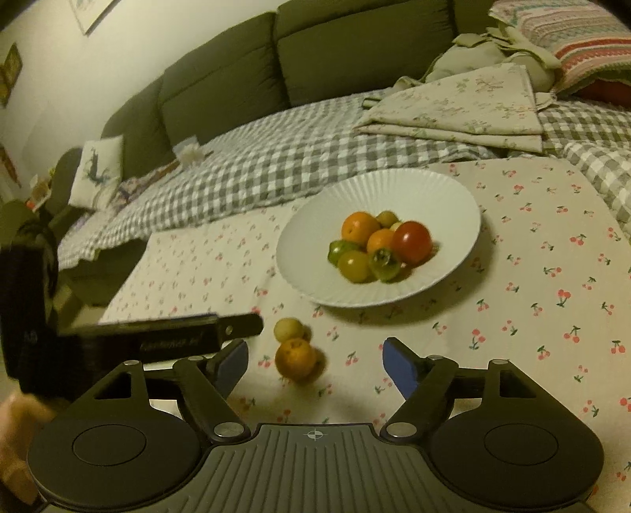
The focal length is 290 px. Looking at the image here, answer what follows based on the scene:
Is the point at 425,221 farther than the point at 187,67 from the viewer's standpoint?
No

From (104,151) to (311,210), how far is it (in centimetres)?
136.5

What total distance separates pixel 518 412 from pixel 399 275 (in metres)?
0.203

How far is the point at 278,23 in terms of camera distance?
76.4 centimetres

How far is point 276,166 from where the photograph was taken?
480 millimetres

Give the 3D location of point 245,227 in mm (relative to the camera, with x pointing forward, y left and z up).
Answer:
(468, 117, 73)

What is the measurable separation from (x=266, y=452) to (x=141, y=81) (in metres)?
1.714

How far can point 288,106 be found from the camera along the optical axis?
0.893 m

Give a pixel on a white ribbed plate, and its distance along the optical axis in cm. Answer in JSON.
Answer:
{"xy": [446, 193], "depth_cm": 29.0}

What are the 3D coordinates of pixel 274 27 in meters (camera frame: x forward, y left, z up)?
(0.776, 0.152, 0.877)

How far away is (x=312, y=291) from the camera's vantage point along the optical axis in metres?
0.260

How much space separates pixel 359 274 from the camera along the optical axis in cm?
26.0

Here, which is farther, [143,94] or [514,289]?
[143,94]

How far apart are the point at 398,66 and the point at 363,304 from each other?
77.5cm

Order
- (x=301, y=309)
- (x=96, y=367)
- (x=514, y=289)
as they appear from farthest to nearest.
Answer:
1. (x=301, y=309)
2. (x=514, y=289)
3. (x=96, y=367)

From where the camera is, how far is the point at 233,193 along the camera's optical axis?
510 mm

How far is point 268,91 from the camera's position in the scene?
86.0 centimetres

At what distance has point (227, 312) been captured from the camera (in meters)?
0.336
